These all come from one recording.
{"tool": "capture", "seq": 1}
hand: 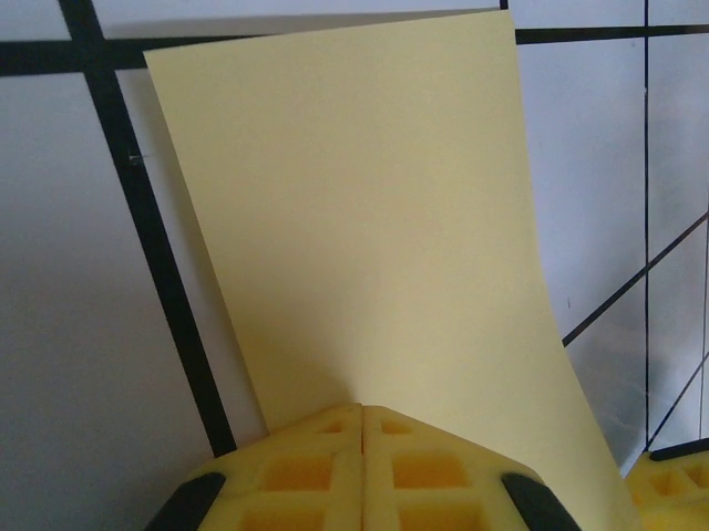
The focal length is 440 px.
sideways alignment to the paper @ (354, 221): Left: 0.1 cm.
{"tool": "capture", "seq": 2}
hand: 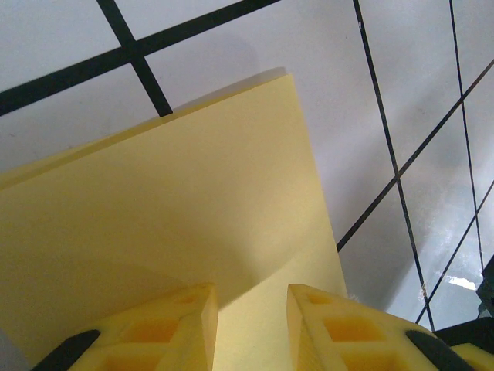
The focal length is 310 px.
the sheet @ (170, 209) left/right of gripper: Left.
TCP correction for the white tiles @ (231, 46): Left: 0.6 cm, up: 6.9 cm.
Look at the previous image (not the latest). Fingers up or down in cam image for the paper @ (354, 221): Up.
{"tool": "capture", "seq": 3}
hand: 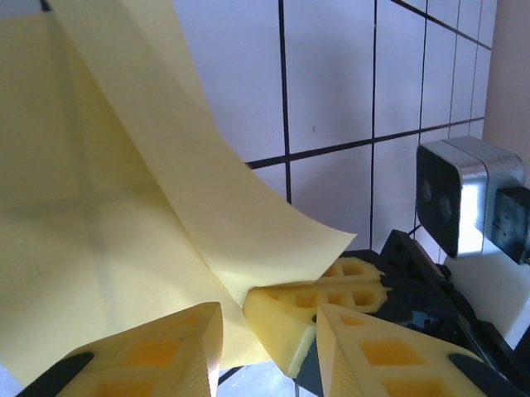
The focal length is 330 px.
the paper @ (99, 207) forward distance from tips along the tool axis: 2.5 cm.
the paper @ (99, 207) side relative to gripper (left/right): Left.
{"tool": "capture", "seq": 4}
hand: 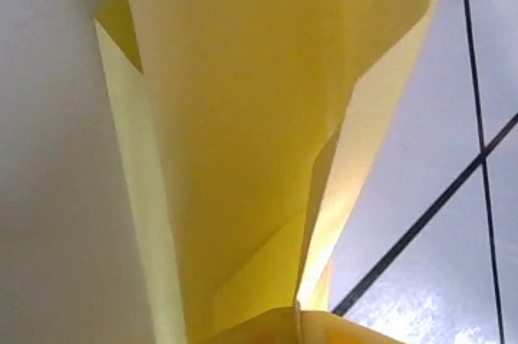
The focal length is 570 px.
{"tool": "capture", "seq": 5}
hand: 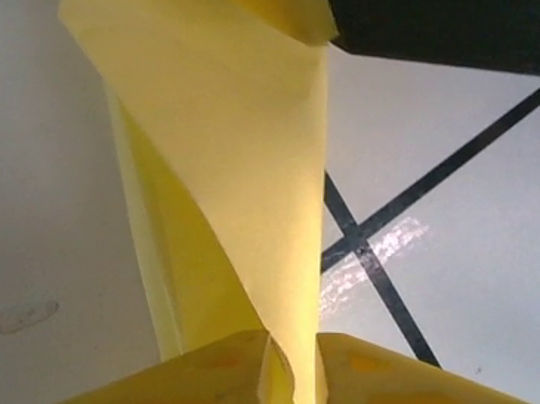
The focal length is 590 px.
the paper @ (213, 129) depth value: 10.9 cm.
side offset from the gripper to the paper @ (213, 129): Left: 1.4 cm.
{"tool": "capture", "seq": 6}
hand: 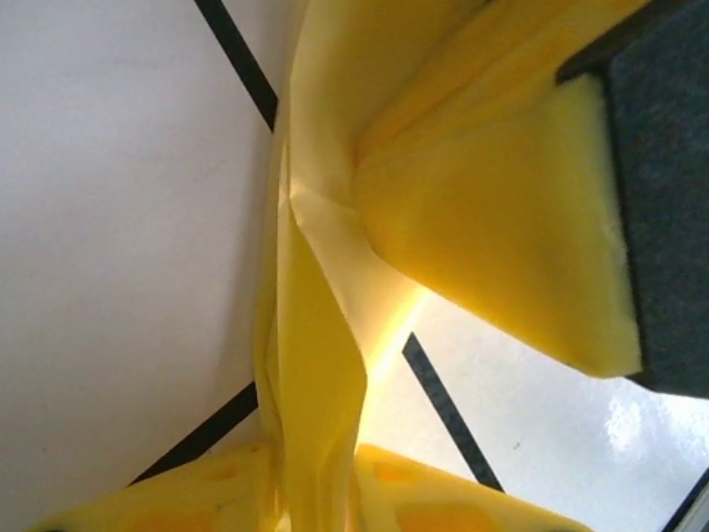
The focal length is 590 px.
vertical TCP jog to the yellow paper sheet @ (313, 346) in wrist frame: Up: 1.9 cm.
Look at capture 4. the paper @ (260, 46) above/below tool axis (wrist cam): Up: 4.1 cm.
